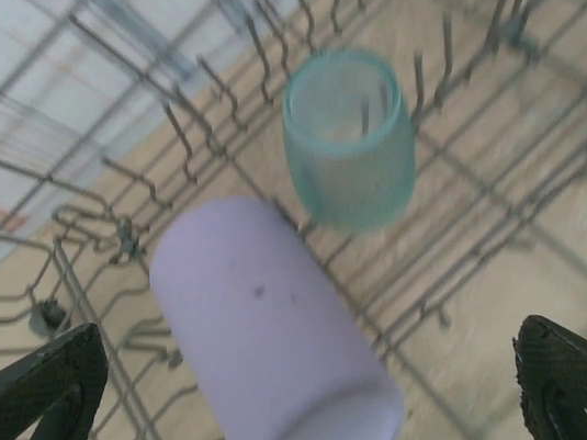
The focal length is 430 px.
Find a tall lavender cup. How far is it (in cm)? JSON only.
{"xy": [293, 382], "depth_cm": 13.9}
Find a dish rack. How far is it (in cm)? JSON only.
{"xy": [508, 97], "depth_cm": 30.9}
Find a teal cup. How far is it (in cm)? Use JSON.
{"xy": [354, 93], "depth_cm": 19.8}
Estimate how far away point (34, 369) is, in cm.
7.3
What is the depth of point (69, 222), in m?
0.434
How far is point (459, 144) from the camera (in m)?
0.312
